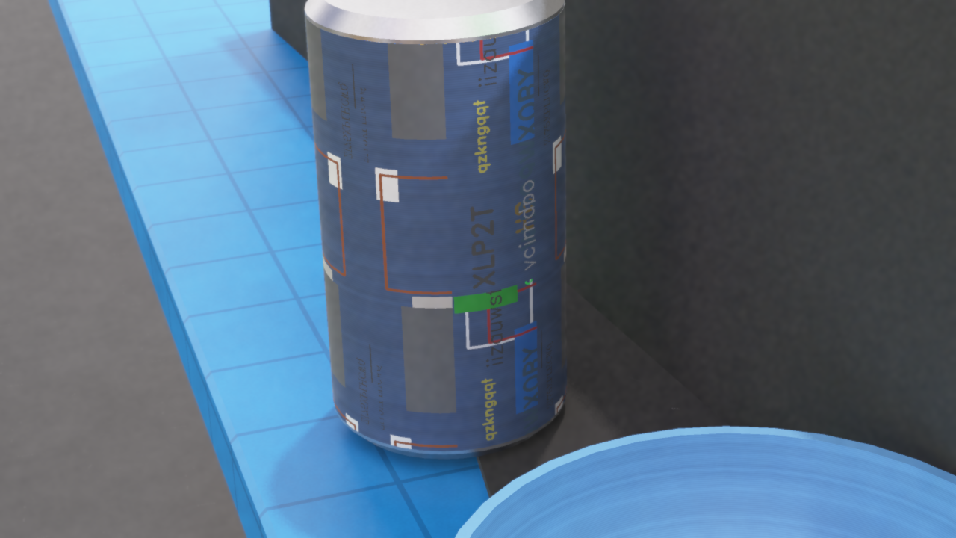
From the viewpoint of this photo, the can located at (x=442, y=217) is 40.8 centimetres away.
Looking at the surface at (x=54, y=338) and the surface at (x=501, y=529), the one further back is the surface at (x=54, y=338).
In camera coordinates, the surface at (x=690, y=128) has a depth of 44.2 centimetres.
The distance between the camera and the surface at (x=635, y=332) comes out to 49.8 centimetres.
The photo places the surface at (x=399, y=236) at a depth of 41.1 centimetres.
